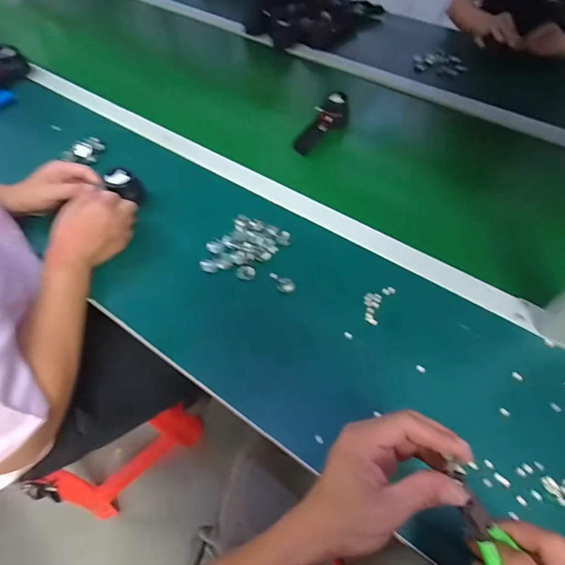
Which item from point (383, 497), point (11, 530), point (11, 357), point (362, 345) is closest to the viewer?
point (383, 497)

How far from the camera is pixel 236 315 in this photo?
526 mm

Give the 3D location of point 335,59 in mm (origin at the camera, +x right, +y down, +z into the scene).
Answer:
(129, -542, 888)

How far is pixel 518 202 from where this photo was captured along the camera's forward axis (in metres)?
0.80

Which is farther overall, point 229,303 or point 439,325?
point 229,303

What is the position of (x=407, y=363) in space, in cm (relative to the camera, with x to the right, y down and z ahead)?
(15.6, 10.1, 45.5)

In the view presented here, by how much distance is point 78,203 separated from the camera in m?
0.51

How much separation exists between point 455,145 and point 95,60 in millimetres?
1405

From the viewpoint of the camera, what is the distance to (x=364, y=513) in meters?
0.26

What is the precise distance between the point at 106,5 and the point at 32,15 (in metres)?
0.28

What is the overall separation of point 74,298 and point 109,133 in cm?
40.9

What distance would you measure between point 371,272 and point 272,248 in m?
0.15

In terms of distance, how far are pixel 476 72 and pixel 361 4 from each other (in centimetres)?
35.6

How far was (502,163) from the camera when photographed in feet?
2.56

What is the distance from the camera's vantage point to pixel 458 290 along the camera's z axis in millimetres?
519

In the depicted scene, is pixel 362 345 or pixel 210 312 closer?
pixel 362 345

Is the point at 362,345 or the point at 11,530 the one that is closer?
the point at 362,345

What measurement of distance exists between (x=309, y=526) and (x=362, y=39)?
116.8 cm

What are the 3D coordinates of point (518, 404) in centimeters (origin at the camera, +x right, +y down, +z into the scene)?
(27.3, 14.1, 42.2)

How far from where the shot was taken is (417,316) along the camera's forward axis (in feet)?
1.59

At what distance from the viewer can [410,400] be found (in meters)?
0.44

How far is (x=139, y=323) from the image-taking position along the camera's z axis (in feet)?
1.66

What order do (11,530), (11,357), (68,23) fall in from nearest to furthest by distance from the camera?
(11,357)
(11,530)
(68,23)
